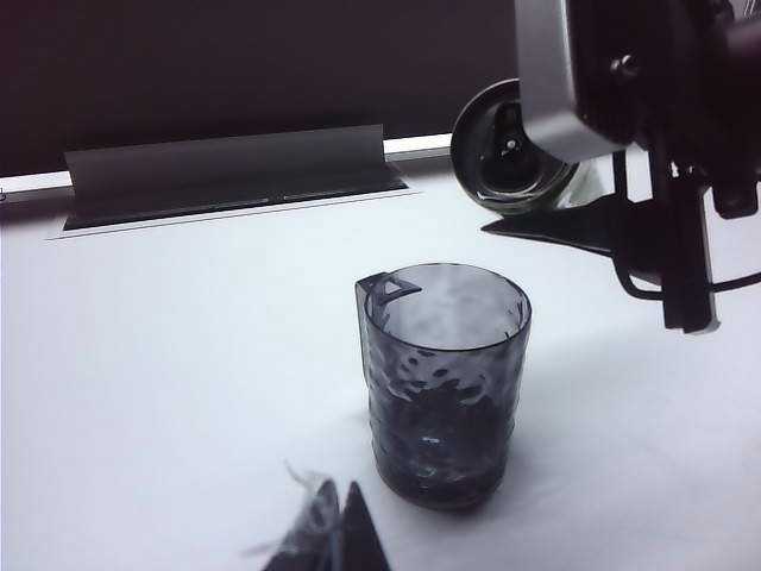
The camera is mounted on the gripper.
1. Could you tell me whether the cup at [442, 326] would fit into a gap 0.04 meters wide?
No.
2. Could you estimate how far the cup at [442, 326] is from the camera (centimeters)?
29.7 centimeters.
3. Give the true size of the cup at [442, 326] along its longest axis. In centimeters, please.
12.1 centimeters.
